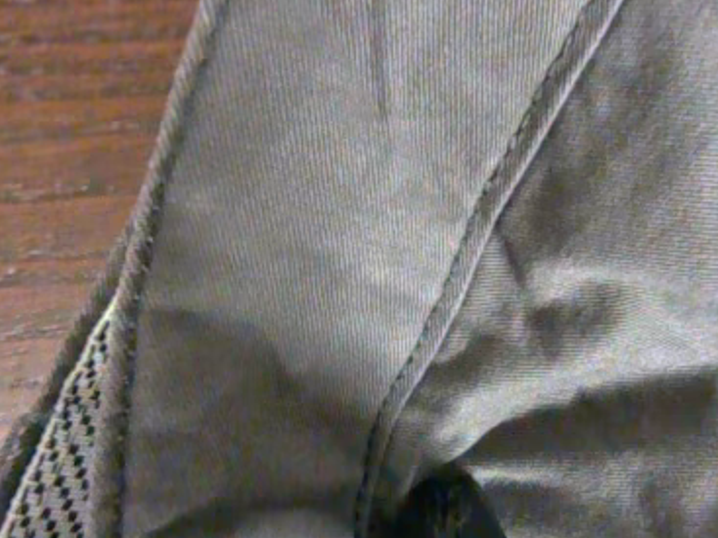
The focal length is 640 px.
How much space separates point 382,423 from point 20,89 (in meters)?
0.061

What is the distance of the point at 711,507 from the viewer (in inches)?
3.55

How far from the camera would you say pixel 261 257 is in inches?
3.34

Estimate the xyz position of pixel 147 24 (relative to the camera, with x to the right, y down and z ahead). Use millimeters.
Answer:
(-24, -28, 78)

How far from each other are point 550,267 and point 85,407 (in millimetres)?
64

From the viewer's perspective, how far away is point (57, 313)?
0.295 feet

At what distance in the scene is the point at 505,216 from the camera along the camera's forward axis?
0.270 ft

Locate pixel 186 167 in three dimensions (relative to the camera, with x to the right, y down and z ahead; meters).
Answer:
(-0.020, -0.012, 0.081)

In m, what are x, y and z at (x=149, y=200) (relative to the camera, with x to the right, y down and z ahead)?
(-0.025, -0.008, 0.082)

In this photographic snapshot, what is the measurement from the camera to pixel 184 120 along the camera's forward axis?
80mm

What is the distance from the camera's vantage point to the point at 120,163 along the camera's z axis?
0.273 ft

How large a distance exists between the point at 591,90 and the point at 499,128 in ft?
0.041

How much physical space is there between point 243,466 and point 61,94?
5.2 centimetres

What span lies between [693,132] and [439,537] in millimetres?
60

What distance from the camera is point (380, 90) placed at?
79mm

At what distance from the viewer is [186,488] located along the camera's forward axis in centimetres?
8.9

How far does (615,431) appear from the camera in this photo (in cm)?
9.0

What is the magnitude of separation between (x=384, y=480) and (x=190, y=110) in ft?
0.186
